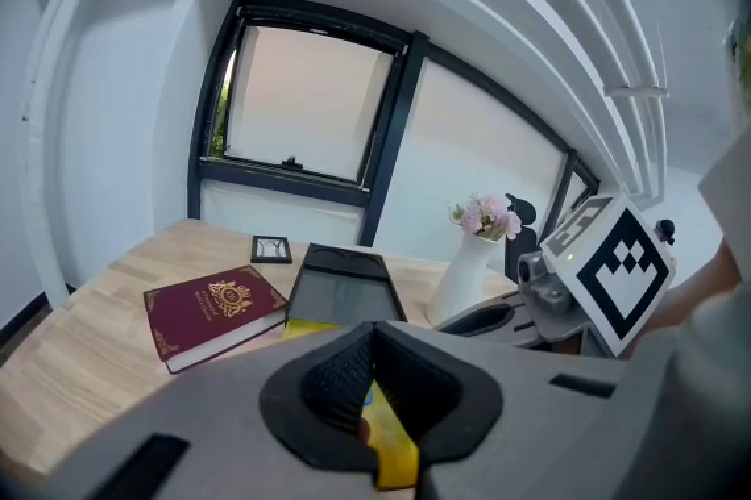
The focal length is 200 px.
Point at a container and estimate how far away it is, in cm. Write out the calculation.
Pixel: (343, 283)
Endpoints: (295, 280), (397, 295)
Apparent size = √((397 − 295)² + (295 − 280)²) = 103 px
Real size ≈ 21.2 cm
Distance from the camera = focal length × real size / apparent size = 200 × 21.2 / 103 = 41.2 cm
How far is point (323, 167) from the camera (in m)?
1.090
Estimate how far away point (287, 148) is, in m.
1.007
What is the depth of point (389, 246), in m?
1.205
